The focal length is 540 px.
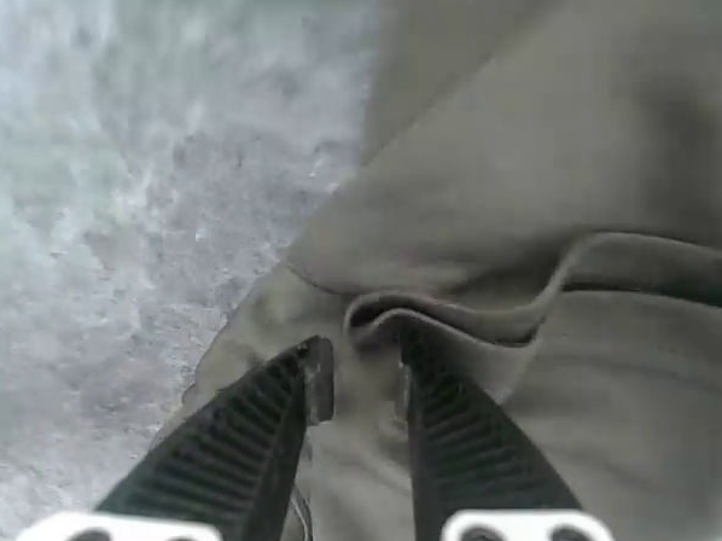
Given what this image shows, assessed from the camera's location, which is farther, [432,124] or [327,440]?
[327,440]

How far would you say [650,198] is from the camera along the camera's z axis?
10.9 centimetres

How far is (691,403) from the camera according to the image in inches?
5.08

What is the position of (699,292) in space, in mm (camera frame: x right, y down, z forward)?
(74, 5, 117)

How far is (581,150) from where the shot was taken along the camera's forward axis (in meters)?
0.107

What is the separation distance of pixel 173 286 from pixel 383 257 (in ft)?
0.179

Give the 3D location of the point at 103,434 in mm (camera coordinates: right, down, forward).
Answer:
(-76, 48, 163)

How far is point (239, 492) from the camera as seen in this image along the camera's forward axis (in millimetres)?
84

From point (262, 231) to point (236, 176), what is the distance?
1.4cm

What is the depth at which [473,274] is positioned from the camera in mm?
120

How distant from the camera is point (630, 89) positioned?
0.102 meters

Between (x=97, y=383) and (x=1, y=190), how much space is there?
0.058 meters

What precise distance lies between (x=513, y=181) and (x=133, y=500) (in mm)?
87

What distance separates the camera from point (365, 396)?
139 mm

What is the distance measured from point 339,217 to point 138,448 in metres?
0.101

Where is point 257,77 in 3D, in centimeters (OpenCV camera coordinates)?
(-2.1, -3.9, 11.1)

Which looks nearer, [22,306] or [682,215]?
[682,215]

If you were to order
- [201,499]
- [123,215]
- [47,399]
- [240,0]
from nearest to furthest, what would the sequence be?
1. [201,499]
2. [240,0]
3. [123,215]
4. [47,399]

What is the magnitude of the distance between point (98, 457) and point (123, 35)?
0.124m

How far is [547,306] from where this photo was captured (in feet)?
0.391

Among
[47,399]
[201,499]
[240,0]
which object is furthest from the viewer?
[47,399]

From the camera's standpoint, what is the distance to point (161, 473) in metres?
0.085

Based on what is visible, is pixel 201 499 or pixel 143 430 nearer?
pixel 201 499
